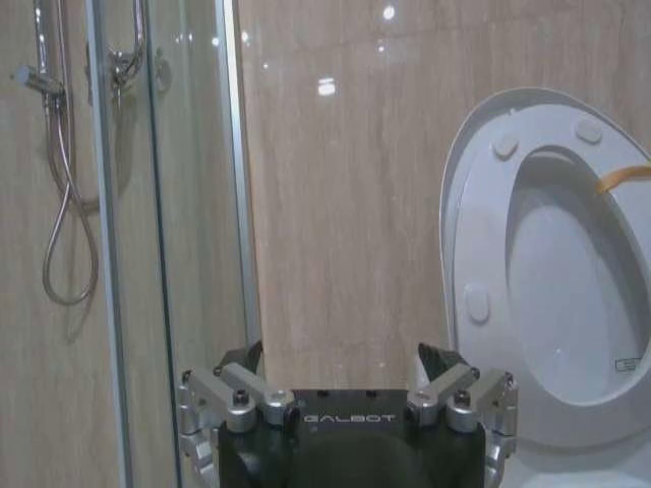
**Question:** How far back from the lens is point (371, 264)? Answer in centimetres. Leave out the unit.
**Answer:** 85.1

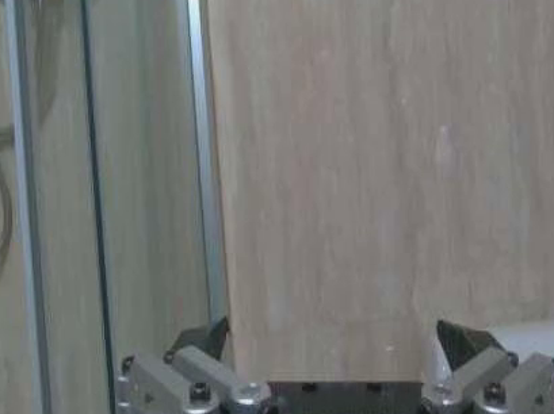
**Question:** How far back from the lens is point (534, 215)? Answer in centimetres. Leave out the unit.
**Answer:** 79.0

